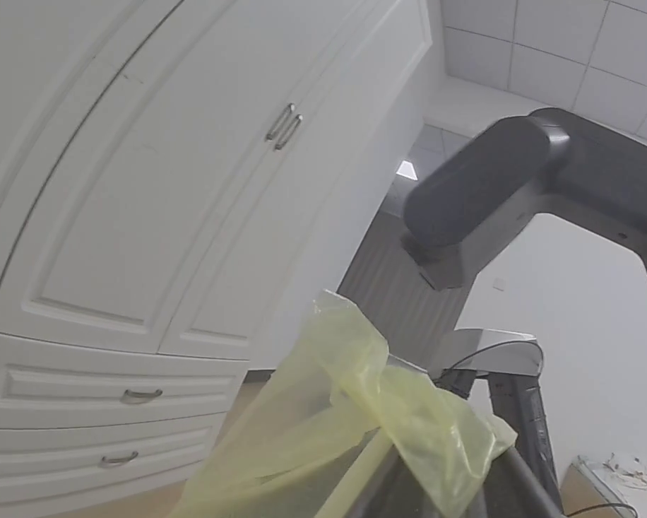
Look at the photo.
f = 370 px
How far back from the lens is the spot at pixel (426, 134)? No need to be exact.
around 13ft
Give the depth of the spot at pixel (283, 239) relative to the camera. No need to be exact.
around 4ft
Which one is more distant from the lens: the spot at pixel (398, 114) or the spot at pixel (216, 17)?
the spot at pixel (398, 114)
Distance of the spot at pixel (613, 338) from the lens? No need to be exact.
around 6ft
